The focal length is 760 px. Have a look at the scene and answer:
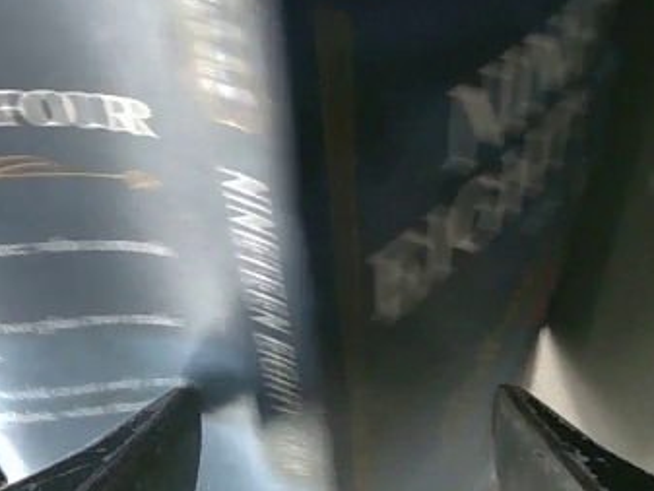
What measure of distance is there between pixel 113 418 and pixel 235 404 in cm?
2.7

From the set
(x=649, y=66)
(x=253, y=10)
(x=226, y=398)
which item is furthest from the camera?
(x=649, y=66)

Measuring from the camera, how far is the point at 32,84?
107 millimetres

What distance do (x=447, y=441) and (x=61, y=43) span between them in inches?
4.39

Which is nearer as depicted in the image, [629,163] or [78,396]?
[78,396]

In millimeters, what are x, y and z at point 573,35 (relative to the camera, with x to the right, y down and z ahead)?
(42, -35, 128)

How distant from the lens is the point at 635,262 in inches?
7.72

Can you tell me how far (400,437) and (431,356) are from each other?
0.066ft

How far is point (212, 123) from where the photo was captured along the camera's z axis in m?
0.105

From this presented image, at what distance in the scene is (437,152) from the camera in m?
0.119

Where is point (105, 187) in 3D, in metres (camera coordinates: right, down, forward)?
(-0.034, -0.009, 0.118)

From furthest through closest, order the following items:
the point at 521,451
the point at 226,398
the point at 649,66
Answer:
1. the point at 649,66
2. the point at 226,398
3. the point at 521,451

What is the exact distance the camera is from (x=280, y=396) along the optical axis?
0.135 m

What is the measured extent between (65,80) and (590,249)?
173mm

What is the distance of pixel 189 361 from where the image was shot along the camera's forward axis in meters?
0.138

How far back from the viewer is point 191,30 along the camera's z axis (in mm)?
97

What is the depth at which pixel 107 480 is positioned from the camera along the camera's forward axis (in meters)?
0.094

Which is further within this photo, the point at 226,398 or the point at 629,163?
the point at 629,163

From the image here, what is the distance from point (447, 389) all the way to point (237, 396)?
0.044 m

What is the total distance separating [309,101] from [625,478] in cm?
6.3

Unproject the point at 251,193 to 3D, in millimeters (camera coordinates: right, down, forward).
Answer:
(-11, -7, 110)

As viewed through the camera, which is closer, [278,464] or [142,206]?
[142,206]

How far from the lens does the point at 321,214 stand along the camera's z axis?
0.111m
